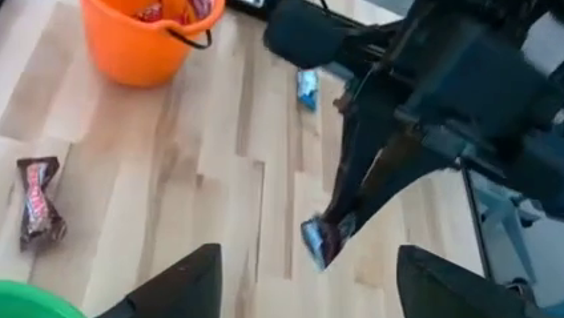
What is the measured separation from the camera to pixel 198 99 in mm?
585

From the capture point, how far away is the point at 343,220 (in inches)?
9.98

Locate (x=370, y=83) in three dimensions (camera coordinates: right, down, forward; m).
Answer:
(0.047, -0.040, 0.234)

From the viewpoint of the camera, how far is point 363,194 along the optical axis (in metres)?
0.257

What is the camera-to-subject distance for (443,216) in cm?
66.7

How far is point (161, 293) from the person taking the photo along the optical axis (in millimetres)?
74

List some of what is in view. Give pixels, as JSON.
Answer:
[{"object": "table", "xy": [229, 264]}]

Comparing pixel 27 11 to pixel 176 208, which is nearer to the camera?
pixel 176 208

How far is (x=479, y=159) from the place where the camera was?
25.0 cm

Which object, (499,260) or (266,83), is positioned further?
(499,260)

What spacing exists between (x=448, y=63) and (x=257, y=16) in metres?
0.580

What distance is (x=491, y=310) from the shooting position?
7.0cm

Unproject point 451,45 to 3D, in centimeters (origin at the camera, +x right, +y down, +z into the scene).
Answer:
(7.5, -5.0, 19.6)

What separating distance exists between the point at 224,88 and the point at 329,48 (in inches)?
15.92

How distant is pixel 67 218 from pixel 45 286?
0.071 m

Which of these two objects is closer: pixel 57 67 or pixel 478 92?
pixel 478 92

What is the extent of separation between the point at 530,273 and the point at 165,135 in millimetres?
1874

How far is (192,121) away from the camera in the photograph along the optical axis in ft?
1.840
